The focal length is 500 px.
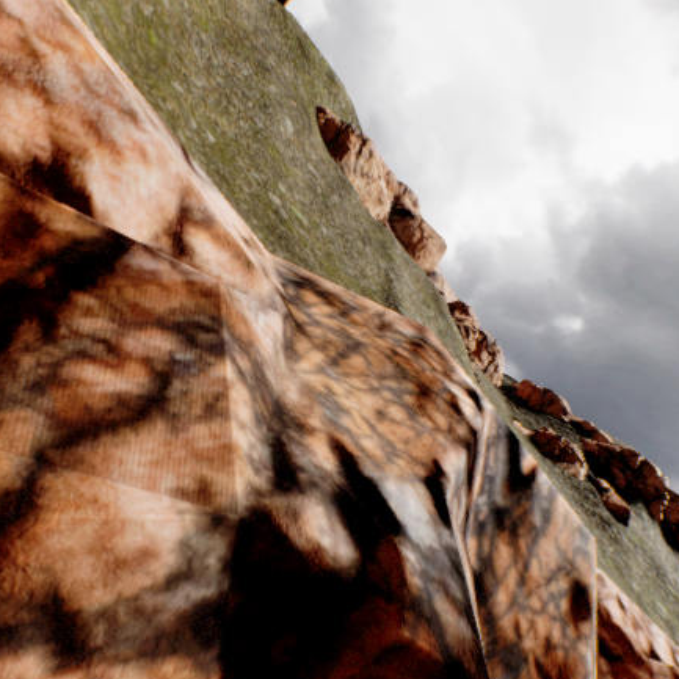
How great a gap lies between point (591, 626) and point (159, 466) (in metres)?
7.17

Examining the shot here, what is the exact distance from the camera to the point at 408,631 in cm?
348

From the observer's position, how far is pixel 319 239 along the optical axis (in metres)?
37.2

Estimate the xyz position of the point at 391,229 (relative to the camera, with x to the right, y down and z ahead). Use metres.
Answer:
(6.45, -14.08, 65.80)

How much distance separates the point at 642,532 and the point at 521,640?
59105mm

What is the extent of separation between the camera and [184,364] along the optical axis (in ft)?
11.2

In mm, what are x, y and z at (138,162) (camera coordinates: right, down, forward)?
(-1743, -1522, 4265)

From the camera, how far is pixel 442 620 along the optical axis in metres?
3.76

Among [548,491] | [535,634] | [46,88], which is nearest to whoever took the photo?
[46,88]

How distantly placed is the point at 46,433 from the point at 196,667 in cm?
164

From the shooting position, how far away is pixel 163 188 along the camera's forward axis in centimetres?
443

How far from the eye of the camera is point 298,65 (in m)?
69.1

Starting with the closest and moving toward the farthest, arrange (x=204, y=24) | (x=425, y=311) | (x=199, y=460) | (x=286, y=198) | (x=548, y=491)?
(x=199, y=460), (x=548, y=491), (x=286, y=198), (x=204, y=24), (x=425, y=311)

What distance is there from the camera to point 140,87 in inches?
1021

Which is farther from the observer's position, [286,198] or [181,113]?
[286,198]

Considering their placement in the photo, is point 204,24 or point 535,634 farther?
point 204,24

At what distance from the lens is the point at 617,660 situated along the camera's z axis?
41.0 feet

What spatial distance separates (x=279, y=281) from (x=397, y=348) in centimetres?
172

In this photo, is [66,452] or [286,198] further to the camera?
[286,198]

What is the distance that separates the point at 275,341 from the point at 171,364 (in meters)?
1.42

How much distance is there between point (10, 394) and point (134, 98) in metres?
2.99

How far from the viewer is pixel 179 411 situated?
3.26 m

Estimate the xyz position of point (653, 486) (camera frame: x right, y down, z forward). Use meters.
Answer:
(35.86, 17.09, 59.79)
